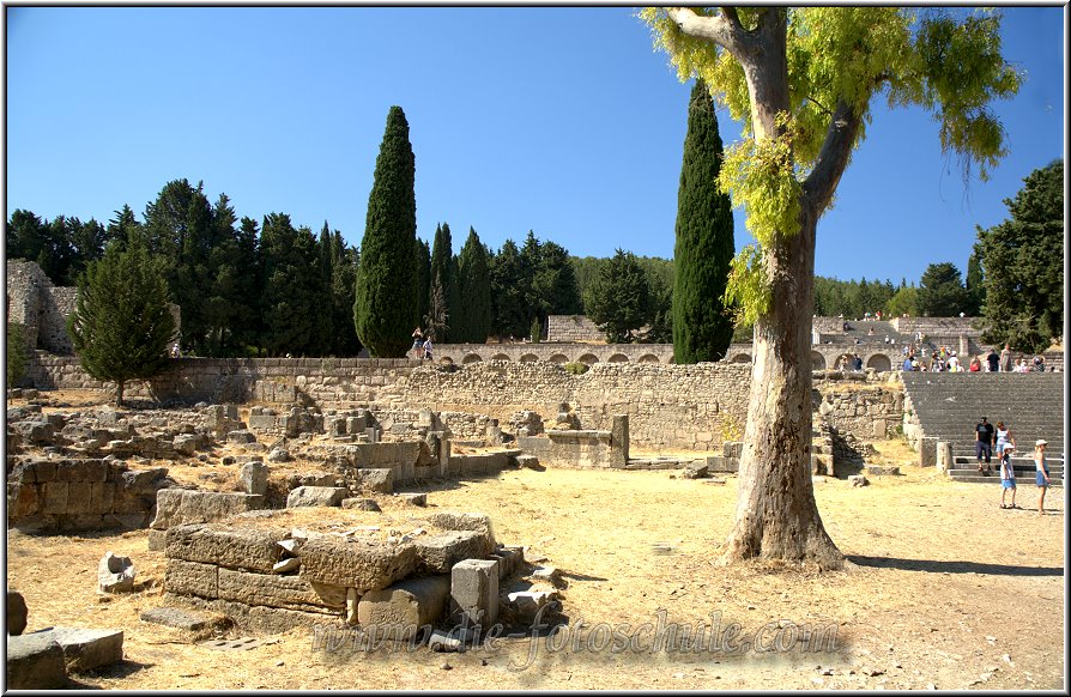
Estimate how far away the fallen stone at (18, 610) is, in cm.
479.3
